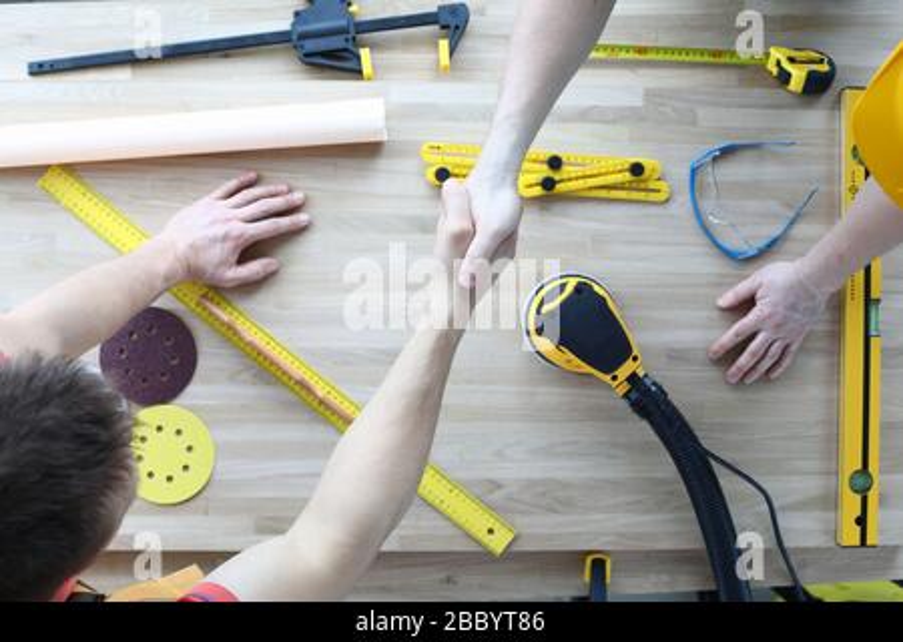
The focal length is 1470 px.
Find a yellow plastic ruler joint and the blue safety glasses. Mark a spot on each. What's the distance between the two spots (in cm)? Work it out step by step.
Yellow plastic ruler joint: at (275, 356), depth ≈ 188.4 cm
Blue safety glasses: at (725, 221), depth ≈ 193.3 cm
Offset across the image ≈ 61.0 cm
Depth offset = 193.3 - 188.4 = 4.9 cm
Total distance = √(offset across the image² + depth offset²) = √(61.0² + 4.9²) = 61.2 cm
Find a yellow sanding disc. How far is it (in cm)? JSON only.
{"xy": [171, 454], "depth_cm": 188.3}
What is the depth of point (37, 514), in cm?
134.5
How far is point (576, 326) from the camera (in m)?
1.852
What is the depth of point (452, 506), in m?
1.884
